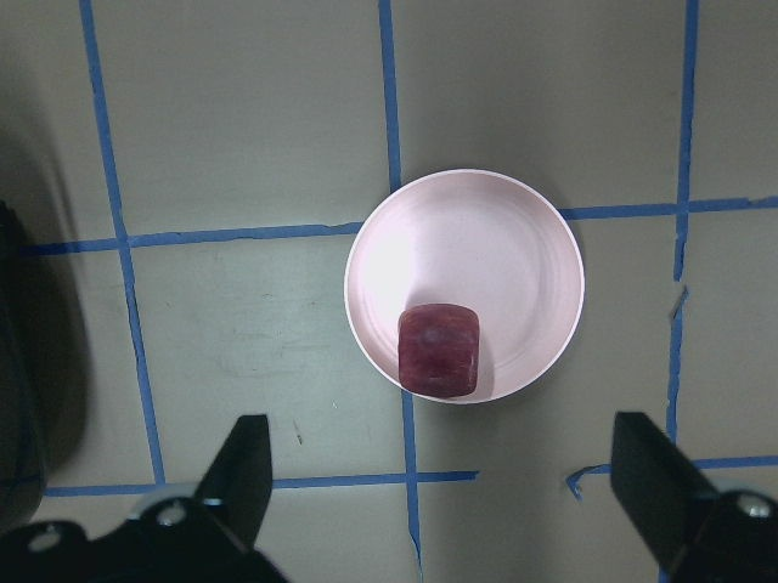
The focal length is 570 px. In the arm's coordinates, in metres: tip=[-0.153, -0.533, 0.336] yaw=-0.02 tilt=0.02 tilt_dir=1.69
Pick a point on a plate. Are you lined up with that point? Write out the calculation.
Plate: at (471, 239)
Where the gripper would land: (422, 263)
Gap right in the picture ≈ 0.041 m
Gap up in the picture ≈ 0.019 m
Picture right, in the arm's axes = (cos(yaw), sin(yaw)) = (cos(-0.02), sin(-0.02)) = (1.000, -0.020)
Picture up, in the arm's axes = (-sin(yaw), cos(yaw)) = (0.020, 1.000)
Move = gap right * picture right + gap up * picture up = 0.041 * (1.000, -0.020) + 0.019 * (0.020, 1.000) = (0.041, 0.018) m
Goal = tip + move = (-0.153, -0.533) + (0.041, 0.018) = (-0.112, -0.515) m
Length of the move = sqrt(0.041^2 + 0.018^2) = 0.045 m
Lined up (within 0.02 m)? 0.045 >= 0.02, so no
